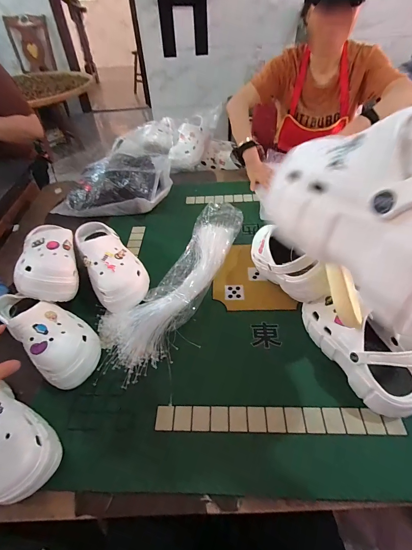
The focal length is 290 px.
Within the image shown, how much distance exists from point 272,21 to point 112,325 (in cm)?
259.8

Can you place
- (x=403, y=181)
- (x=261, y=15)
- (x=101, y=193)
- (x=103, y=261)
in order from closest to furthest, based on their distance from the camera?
1. (x=403, y=181)
2. (x=103, y=261)
3. (x=101, y=193)
4. (x=261, y=15)

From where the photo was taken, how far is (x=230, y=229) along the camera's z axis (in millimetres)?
783

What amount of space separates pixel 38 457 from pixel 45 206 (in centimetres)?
83.5

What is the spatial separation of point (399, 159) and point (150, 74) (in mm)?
2644

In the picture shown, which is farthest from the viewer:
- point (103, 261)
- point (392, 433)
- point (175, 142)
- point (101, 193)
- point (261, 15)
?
point (261, 15)

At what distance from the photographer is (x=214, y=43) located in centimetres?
217.3

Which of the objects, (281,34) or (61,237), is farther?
(281,34)

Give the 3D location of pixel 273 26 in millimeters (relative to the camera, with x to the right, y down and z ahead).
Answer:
(502, -1847, 2157)

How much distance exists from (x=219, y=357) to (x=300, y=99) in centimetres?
93.4

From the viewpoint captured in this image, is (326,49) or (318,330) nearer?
(318,330)

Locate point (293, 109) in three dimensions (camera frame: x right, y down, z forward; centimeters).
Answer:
(31.0, -58.6, 102.5)

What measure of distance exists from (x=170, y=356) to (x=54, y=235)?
0.37 metres

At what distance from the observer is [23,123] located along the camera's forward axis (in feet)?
3.42

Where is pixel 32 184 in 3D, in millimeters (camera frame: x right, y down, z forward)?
(-596, -311, 995)

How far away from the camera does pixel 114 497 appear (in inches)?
16.80

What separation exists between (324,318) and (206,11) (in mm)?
2437

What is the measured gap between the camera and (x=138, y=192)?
32.73 inches

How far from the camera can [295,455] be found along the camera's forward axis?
2.236 ft

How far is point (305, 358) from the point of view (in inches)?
21.38

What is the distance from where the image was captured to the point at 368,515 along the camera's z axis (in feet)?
3.17

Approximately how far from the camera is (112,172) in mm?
869

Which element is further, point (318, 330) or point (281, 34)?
point (281, 34)
